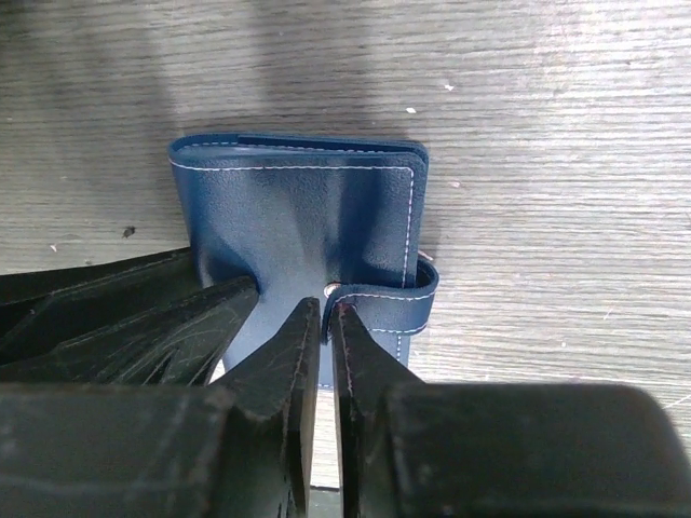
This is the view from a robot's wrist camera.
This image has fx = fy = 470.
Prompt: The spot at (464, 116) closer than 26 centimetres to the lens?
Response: Yep

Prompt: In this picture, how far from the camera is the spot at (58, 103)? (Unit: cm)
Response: About 14.5 centimetres

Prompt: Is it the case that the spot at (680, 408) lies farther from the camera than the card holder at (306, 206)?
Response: Yep

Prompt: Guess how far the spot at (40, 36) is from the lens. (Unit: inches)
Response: About 5.2 inches

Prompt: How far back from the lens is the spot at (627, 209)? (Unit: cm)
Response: About 14.5 centimetres

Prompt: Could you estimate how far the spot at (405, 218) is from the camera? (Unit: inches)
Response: About 5.5 inches

